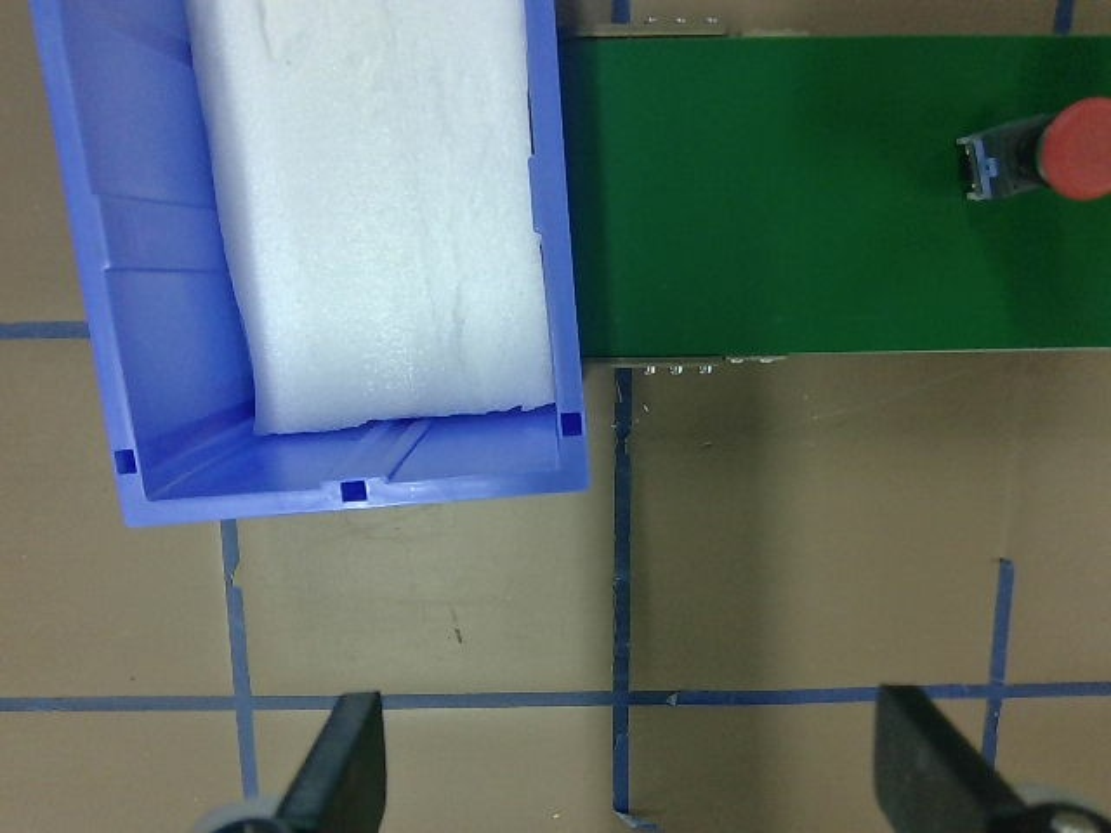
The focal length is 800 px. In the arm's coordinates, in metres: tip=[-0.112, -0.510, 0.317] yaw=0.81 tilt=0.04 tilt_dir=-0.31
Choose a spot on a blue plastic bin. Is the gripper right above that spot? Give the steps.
Blue plastic bin: pixel (191, 460)
Where the gripper would land: (586, 494)
Gap right in the image ≈ -0.184 m
Gap up in the image ≈ 0.010 m
Image right, in the arm's axes = (cos(yaw), sin(yaw)) = (cos(0.81), sin(0.81)) = (0.689, 0.724)
Image up, in the arm's axes = (-sin(yaw), cos(yaw)) = (-0.724, 0.689)
Move = gap right · image right + gap up · image up = -0.184 · (0.689, 0.724) + 0.010 · (-0.724, 0.689) = (-0.134, -0.126) m
New position = tip + move = (-0.112, -0.510) + (-0.134, -0.126) = (-0.246, -0.636) m
Distance to move = √((-0.134)² + (-0.126)²) = 0.184 m
Lined up (within 0.02 m)? 0.184 ≥ 0.02, so no
